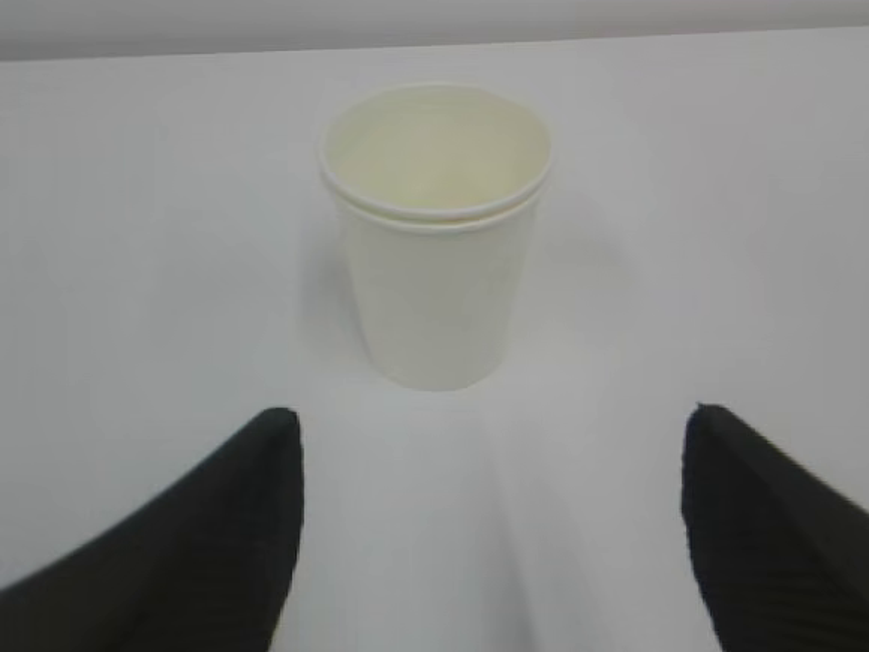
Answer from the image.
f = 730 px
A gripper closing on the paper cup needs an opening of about 0.06 m.
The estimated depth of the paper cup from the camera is 0.26 m.
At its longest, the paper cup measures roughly 0.10 m.
